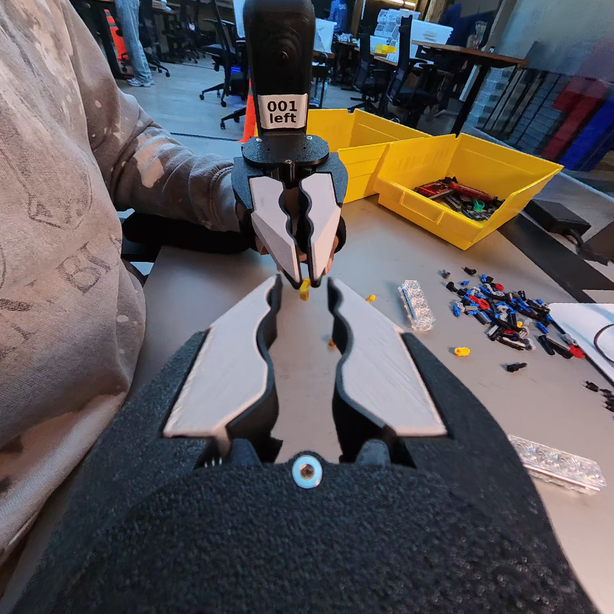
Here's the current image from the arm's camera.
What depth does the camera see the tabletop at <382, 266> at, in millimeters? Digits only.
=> 371
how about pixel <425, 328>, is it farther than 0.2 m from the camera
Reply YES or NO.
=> YES
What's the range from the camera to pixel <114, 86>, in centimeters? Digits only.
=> 27.0
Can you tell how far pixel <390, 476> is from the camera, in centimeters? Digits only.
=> 5.1
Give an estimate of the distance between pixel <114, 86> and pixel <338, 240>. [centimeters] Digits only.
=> 28.5
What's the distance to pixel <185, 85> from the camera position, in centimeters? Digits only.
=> 403.6
